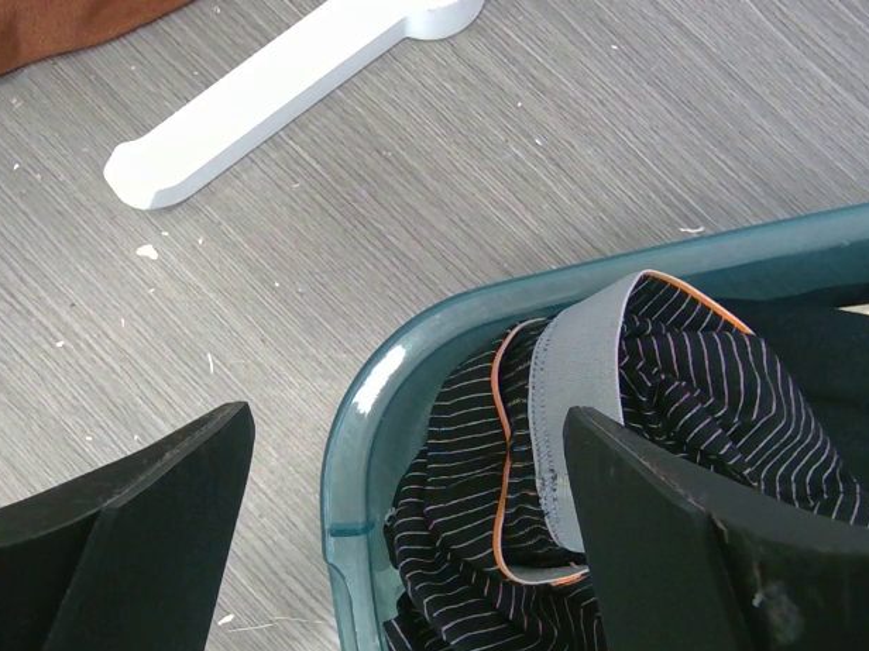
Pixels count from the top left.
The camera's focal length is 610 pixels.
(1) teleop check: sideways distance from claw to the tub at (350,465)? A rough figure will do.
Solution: 2 centimeters left
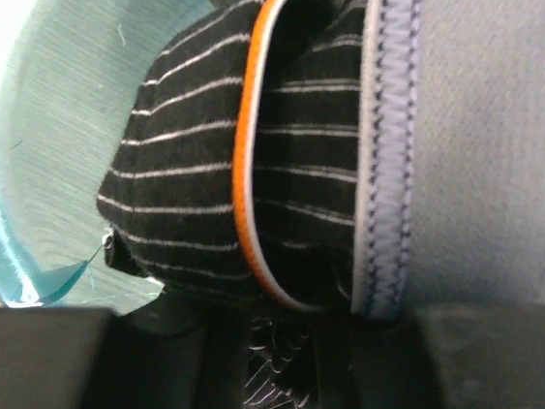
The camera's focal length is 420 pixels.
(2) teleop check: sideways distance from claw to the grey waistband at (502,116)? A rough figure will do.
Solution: 3 centimeters right
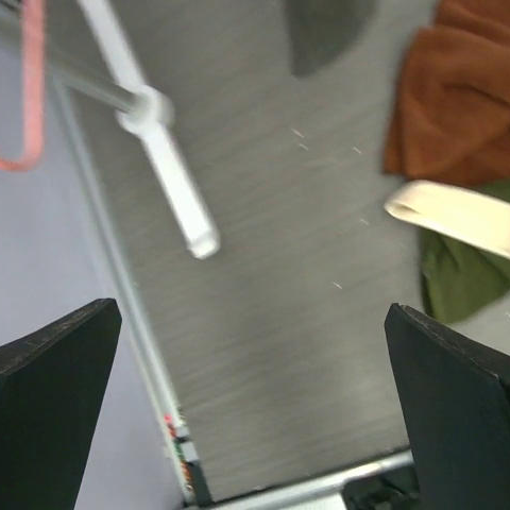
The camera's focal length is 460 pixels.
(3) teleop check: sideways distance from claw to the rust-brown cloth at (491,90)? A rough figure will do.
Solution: 20 centimeters right
